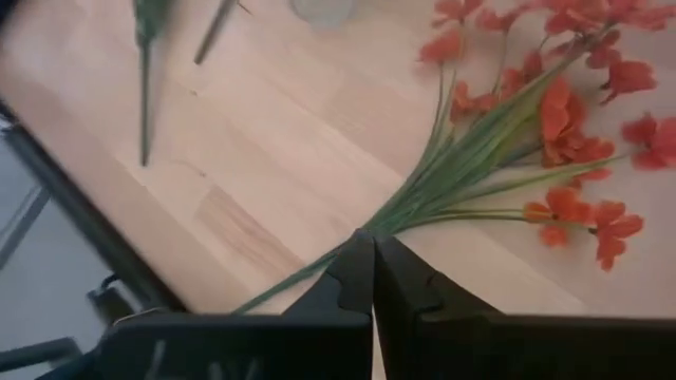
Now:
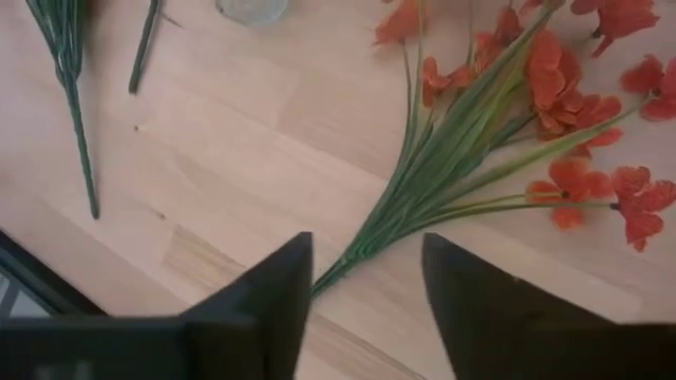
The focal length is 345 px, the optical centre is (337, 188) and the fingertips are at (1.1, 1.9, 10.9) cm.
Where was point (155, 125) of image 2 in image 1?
[212, 93]
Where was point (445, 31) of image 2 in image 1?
[479, 61]
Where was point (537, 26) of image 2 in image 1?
[555, 71]
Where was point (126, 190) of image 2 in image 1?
[175, 145]
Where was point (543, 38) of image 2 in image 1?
[557, 82]
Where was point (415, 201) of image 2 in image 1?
[425, 199]
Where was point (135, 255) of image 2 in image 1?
[172, 205]
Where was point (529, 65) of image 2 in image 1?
[542, 103]
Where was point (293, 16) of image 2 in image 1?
[352, 22]
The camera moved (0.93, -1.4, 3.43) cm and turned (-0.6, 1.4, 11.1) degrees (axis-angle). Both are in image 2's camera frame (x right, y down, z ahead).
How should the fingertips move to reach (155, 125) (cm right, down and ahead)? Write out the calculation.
Same point in image 1: (212, 93)
Lens distortion: small
Without the rotation = (212, 93) rotated by (0.6, -1.4, -11.1) degrees = (186, 115)
Parallax in x = 186 - 155 = 31 px
Pixels from centre = 186 - 337 = -151 px
Depth = (focal length * move right - pixels from centre * move ahead) / parallax = (345 * 0.93 - (-151) * 3.43) / 31 = (320.85 - (-517.93)) / 31 = 838.78 / 31 = 27.1 cm
Right of the camera = (x - centre x) * depth / focal length = (155 - 337) * 27.1 / 345 = -14.3 cm
Down from the camera = (y - centre y) * depth / focal length = (125 - 188) * 27.1 / 345 = -4.9 cm
Offset = (right, down, depth) - fingertips = (-14.3, -4.9, 27.1) - (1.1, 1.9, 10.9) = (-15.4, -6.8, 16.2) cm
Would the fingertips close on that exact spot? no
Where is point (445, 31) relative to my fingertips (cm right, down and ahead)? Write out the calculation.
Same point in image 1: (479, 61)
Lens distortion: small
Without the rotation = (479, 61) rotated by (0.6, -1.4, -11.1) degrees = (443, 34)
Parallax in y = 34 - 31 = 3 px, too small to triangulate
Estimated depth: about 20.4 cm
Right of the camera = (x - centre x) * depth / focal length = (445 - 337) * 20.4 / 345 = 6.4 cm
Down from the camera = (y - centre y) * depth / focal length = (31 - 188) * 20.4 / 345 = -9.3 cm
Offset = (right, down, depth) - fingertips = (6.4, -9.3, 20.4) - (1.1, 1.9, 10.9) = (5.3, -11.2, 9.5) cm
Would the fingertips close on that exact spot? no
